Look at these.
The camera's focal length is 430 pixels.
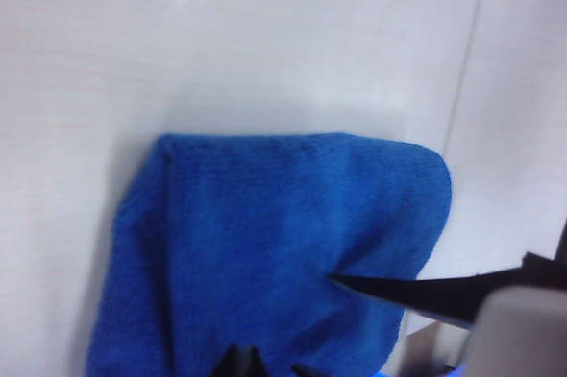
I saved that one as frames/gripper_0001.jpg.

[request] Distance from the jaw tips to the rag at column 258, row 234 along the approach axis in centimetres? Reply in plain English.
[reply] 7.2 cm or so.
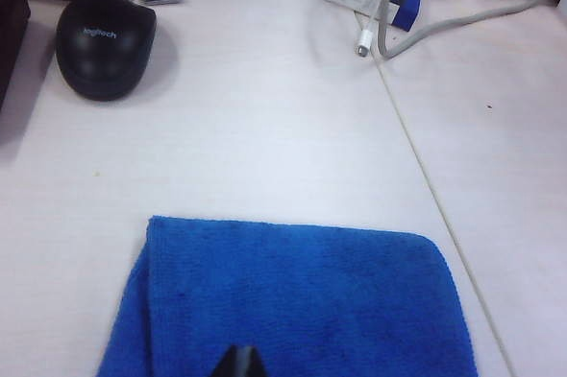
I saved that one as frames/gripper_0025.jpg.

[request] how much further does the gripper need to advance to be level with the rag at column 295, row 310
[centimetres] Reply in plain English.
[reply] About 8.8 cm.
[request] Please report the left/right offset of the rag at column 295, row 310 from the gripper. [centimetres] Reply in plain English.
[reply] Just about 1.3 cm right.
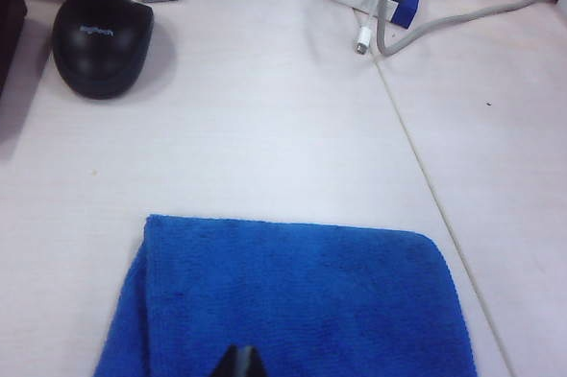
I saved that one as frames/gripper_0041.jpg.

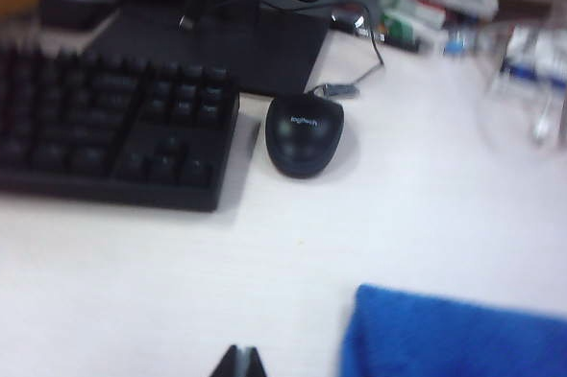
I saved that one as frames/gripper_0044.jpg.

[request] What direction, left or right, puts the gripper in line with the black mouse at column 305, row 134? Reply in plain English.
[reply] Pretty sure it's right.
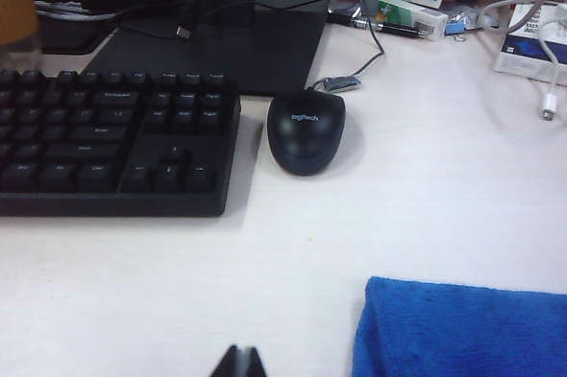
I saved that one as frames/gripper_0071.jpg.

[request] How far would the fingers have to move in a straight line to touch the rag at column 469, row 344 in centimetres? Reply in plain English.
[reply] About 15.1 cm straight-line.
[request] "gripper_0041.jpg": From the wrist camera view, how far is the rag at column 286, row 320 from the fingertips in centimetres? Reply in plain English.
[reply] Close to 11.3 cm.
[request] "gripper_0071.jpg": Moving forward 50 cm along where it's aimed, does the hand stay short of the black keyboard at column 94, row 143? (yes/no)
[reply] No
